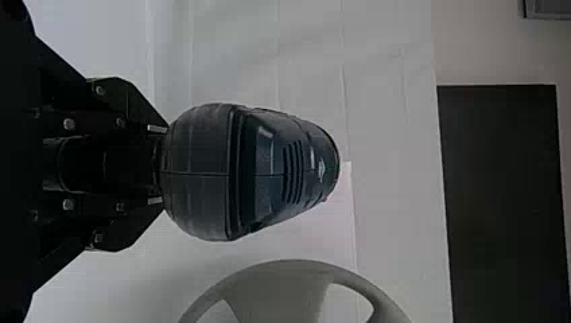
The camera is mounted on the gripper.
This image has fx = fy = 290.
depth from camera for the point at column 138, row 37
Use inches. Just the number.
31.8
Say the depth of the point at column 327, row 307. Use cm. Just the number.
38.3
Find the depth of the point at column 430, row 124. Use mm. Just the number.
1063
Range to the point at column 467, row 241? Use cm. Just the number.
112.1
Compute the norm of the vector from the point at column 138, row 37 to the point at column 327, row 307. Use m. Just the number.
0.836
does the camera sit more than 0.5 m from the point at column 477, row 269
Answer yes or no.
yes
